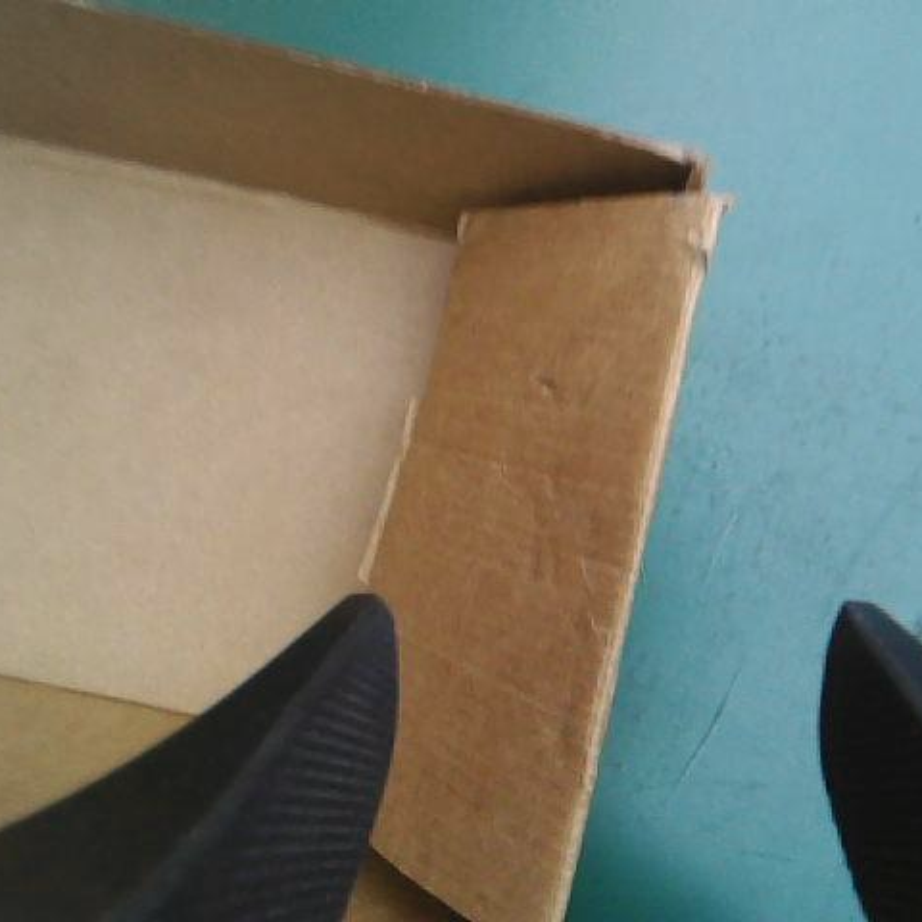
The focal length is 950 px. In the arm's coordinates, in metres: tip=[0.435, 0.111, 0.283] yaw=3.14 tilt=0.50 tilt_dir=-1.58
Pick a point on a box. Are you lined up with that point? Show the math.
Box: at (340, 327)
Going straight down, the gripper lands at: (602, 621)
Gap right in the picture ≈ -0.087 m
Gap up in the picture ≈ 0.087 m
Picture right, in the arm's axes = (cos(yaw), sin(yaw)) = (cos(3.14), sin(3.14)) = (-1.000, 0.002)
Picture up, in the arm's axes = (-sin(yaw), cos(yaw)) = (-0.002, -1.000)
Move = gap right × picture right + gap up × picture up = -0.087 × (-1.000, 0.002) + 0.087 × (-0.002, -1.000) = (0.087, -0.087) m
Goal = tip + move = (0.435, 0.111) + (0.087, -0.087) = (0.522, 0.024) m
Distance to move = √(0.087² + (-0.087)²) = 0.123 m
Lined up (within 0.02 m)? 0.123 ≥ 0.02, so no
